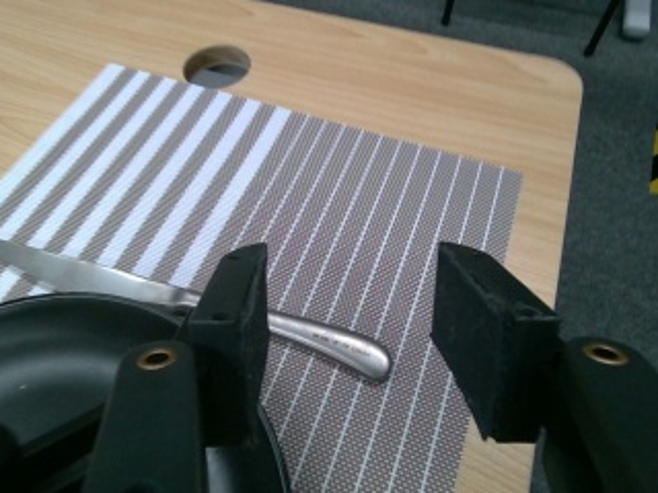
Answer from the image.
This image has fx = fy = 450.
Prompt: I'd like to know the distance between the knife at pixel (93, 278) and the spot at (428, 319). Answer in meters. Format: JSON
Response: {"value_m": 0.178}

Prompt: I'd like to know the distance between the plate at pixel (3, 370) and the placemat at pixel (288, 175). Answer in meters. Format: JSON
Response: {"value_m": 0.176}

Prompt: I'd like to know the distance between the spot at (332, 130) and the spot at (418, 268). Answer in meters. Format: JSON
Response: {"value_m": 0.110}

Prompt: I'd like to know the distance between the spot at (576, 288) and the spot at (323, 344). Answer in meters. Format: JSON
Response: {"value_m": 0.885}

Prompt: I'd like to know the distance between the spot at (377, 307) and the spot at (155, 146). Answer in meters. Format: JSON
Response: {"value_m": 0.176}

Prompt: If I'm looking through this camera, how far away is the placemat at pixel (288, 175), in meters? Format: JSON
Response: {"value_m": 0.272}

